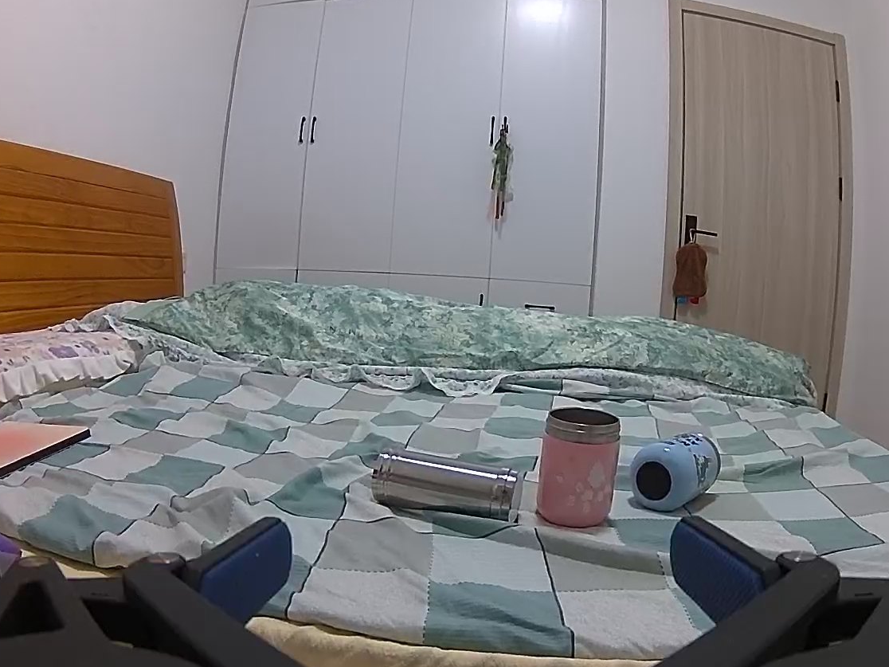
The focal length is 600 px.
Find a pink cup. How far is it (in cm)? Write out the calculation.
Pixel: (577, 467)
Edges: (539, 463), (615, 472)
Span in the image = sqrt((615 - 539)^2 + (472 - 463)^2) = 77 px
True span: about 7.7 cm
Depth = focal length * true span / span in the image = 600 * 7.7 / 77 = 60.0 cm
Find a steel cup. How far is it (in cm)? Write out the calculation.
Pixel: (447, 483)
Edges: (371, 474), (520, 499)
Span in the image = sqrt((520 - 371)^2 + (499 - 474)^2) = 151 px
True span: about 15.4 cm
Depth = focal length * true span / span in the image = 600 * 15.4 / 151 = 61.2 cm
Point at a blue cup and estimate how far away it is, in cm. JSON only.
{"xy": [672, 471], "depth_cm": 63.0}
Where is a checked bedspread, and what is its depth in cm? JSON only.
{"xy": [485, 585], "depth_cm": 44.5}
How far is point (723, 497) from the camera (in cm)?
68.6
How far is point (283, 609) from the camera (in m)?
0.380
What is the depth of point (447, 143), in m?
2.373
